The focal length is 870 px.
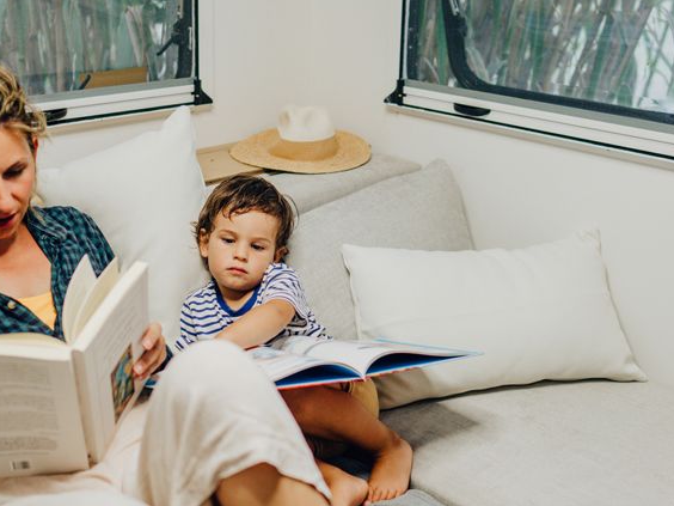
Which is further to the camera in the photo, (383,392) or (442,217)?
(442,217)

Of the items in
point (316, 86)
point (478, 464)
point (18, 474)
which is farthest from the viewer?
point (316, 86)

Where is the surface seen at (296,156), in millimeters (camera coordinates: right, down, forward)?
(-99, -245, 2229)

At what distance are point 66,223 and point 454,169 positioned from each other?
3.45 feet

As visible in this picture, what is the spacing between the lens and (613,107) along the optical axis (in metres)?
1.98

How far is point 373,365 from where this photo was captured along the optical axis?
1.51 m

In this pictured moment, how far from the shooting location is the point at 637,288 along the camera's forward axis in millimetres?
1976

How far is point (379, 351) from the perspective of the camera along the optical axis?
152 cm

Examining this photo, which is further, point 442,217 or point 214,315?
point 442,217

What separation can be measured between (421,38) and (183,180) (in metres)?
0.85

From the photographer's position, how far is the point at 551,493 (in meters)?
1.53

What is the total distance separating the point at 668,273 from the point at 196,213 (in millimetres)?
1045

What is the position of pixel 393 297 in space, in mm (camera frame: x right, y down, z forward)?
(122, 94, 1855)

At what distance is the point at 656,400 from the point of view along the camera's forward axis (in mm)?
1870

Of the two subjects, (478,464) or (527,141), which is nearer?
(478,464)

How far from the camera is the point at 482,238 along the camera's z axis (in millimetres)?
2264

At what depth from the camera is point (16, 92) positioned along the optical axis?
1.44m

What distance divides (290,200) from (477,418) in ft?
2.15

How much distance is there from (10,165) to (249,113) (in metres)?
1.09

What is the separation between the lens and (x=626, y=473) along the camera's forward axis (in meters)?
1.59

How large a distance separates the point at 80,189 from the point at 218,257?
29 cm

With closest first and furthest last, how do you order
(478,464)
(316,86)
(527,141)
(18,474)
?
1. (18,474)
2. (478,464)
3. (527,141)
4. (316,86)

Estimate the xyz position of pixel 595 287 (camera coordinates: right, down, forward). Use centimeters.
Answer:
(59, 8, 194)
